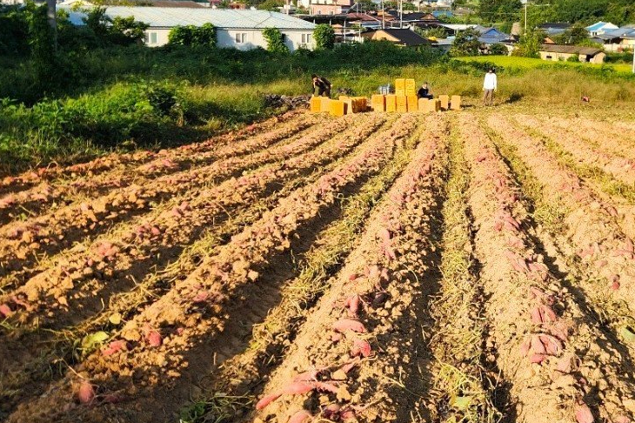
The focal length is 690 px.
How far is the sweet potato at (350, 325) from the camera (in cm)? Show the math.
Edges: (332, 326), (366, 328)
Actual span ≈ 23.8 cm
Span in the image = sqrt((366 - 332)^2 + (328 - 326)^2) = 34 px
Distance from the camera = focal length * actual span / span in the image = 690 * 23.8 / 34 = 483.0 cm
